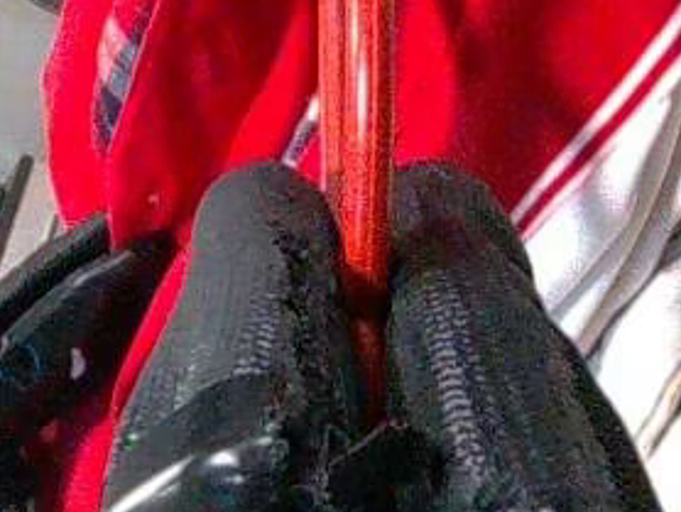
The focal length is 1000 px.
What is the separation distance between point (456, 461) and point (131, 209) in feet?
0.68

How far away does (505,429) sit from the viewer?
63 millimetres

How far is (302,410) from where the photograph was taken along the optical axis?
2.44 inches

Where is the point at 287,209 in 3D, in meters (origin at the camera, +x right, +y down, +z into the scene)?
(-0.004, -0.004, 0.079)

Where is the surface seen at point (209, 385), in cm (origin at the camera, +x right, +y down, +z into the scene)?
(-0.8, 0.8, 6.3)

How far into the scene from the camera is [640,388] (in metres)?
0.22

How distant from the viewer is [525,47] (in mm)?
206

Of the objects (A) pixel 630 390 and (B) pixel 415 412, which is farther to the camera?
(A) pixel 630 390

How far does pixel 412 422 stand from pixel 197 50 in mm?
179

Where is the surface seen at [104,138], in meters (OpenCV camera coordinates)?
(-0.068, -0.034, 0.279)

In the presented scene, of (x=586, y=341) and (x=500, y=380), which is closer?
(x=500, y=380)

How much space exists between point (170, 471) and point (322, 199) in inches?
1.23

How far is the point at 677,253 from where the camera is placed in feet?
0.74

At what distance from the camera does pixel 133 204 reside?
0.845 feet

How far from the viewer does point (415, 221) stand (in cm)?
8.1

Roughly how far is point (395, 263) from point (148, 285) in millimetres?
196

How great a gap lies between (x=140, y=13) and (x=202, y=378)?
8.51 inches

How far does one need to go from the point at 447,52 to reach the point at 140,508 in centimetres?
16.4

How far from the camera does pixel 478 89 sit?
0.688ft

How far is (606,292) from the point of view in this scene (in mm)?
222
